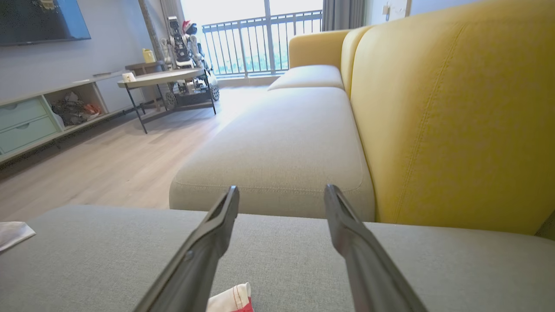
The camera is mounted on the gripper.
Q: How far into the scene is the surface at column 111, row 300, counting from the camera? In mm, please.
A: 269 mm.
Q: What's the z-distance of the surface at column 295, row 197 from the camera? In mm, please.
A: 521 mm.
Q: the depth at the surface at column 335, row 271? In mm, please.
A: 282 mm.
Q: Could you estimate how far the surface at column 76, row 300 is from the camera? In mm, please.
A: 271 mm.
